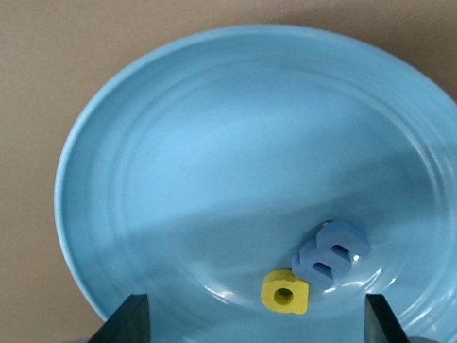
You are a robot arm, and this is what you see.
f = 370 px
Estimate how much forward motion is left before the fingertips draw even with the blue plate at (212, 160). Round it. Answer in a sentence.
To be level with the blue plate at (212, 160), the gripper must still advance 1 cm.

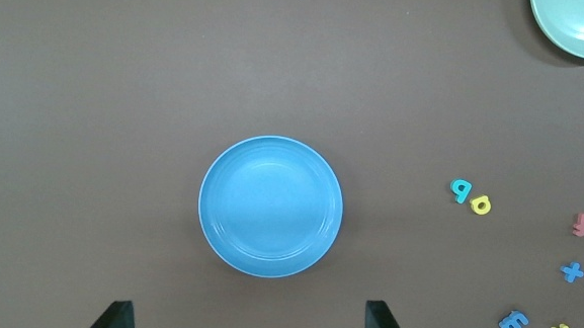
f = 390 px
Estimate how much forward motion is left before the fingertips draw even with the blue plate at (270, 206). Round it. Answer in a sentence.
To be level with the blue plate at (270, 206), the gripper must still advance 39 cm.

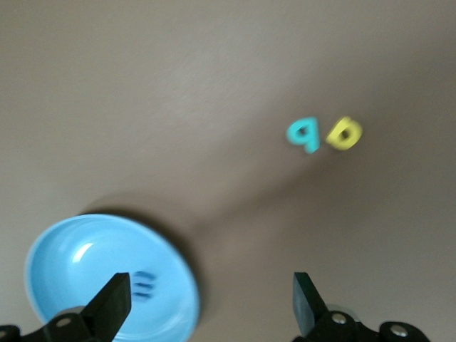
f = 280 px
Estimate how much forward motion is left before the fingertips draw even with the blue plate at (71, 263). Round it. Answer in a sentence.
To be level with the blue plate at (71, 263), the gripper must still advance 16 cm.

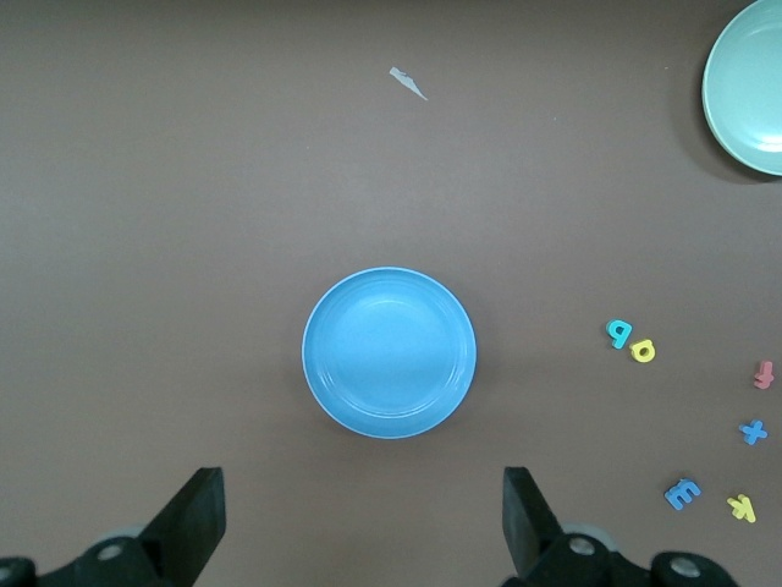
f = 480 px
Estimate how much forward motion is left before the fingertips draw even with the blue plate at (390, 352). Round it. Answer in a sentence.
To be level with the blue plate at (390, 352), the gripper must still advance 39 cm.

